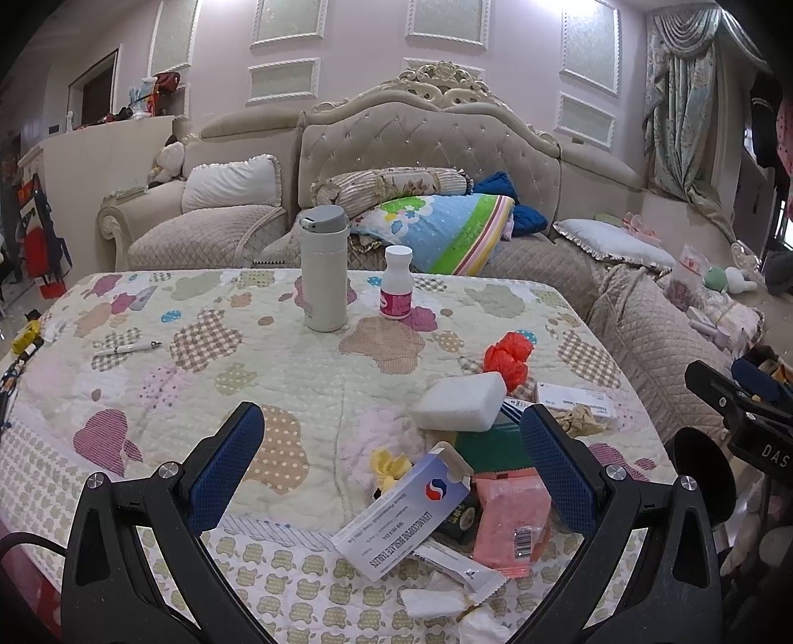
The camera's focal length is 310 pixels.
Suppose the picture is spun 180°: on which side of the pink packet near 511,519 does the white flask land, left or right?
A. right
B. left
A
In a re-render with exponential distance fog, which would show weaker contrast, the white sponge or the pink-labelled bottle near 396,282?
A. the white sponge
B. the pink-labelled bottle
B
